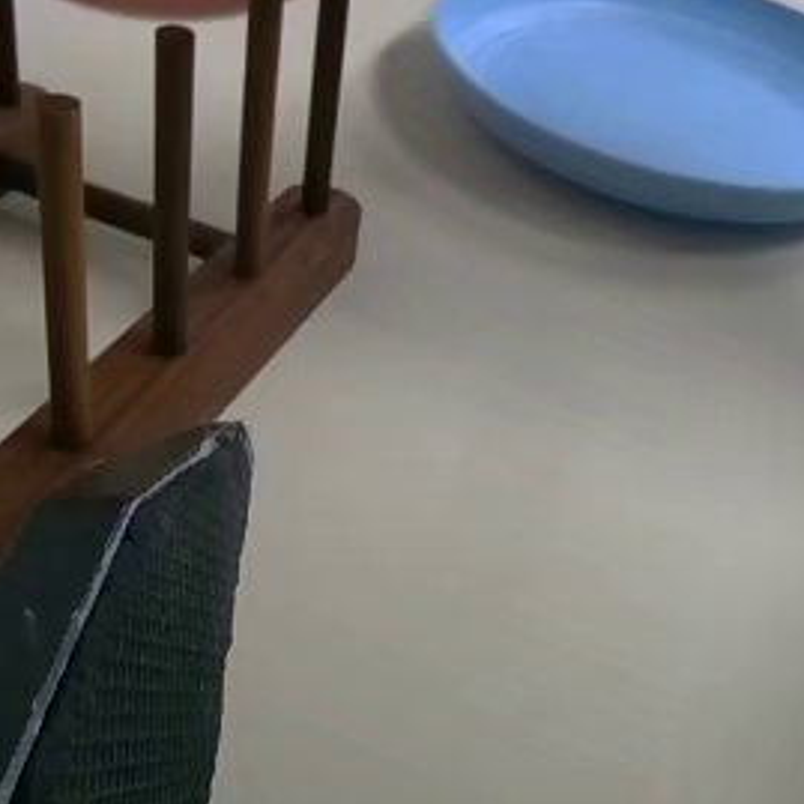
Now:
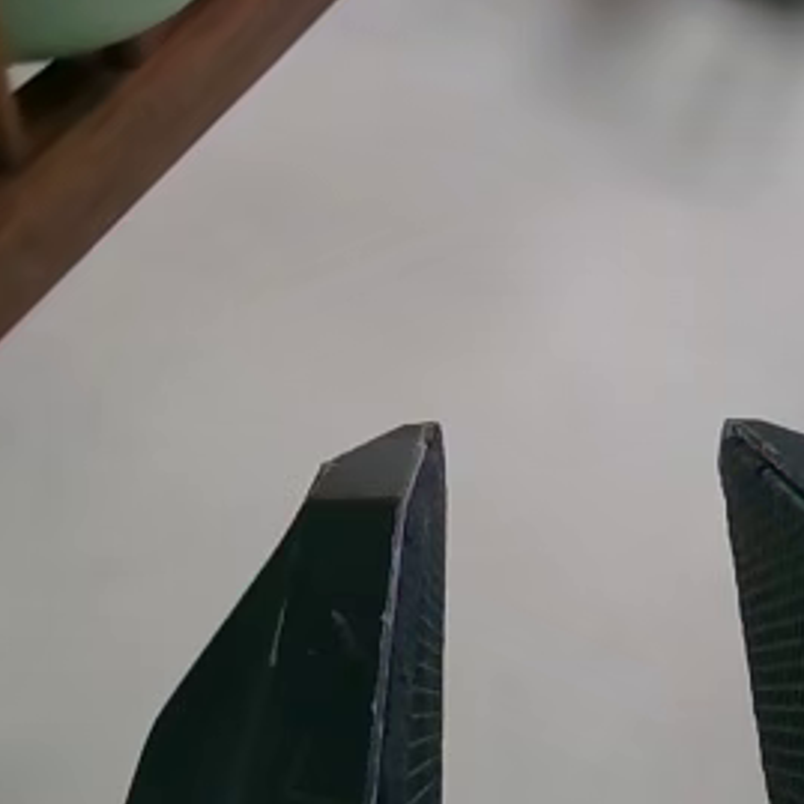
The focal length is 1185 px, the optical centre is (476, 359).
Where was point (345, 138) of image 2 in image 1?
[357, 421]
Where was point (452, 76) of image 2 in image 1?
[450, 365]
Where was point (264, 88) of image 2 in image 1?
[288, 370]
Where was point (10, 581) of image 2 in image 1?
out of view
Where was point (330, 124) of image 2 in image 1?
[344, 406]
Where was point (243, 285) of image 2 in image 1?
[269, 555]
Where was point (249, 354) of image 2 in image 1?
[274, 620]
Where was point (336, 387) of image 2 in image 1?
[347, 653]
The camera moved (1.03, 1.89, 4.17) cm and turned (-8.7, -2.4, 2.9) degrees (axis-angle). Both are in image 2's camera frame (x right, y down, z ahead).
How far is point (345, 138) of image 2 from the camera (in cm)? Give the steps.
Match in image 1: (357, 421)
Lens distortion: small
Without the rotation = (357, 421) rotated by (8.7, 2.4, -2.9) degrees = (405, 245)
Disparity in y = 245 - 138 = 107 px
Pixels from centre = 245 - 359 = -114 px
Depth = (focal length * move down - pixels from centre * move ahead) / disparity = (1185 * 1.89 - (-114) * 4.17) / 107 = (2239.65 - (-475.38)) / 107 = 2715.03 / 107 = 25.4 cm
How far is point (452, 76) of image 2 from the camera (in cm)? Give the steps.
Match in image 1: (450, 365)
Lens distortion: small
Without the rotation = (450, 365) rotated by (8.7, 2.4, -2.9) degrees = (495, 184)
Disparity in y = 184 - 76 = 108 px
Pixels from centre = 184 - 359 = -175 px
Depth = (focal length * move down - pixels from centre * move ahead) / disparity = (1185 * 1.89 - (-175) * 4.17) / 108 = (2239.65 - (-729.75)) / 108 = 2969.4 / 108 = 27.5 cm
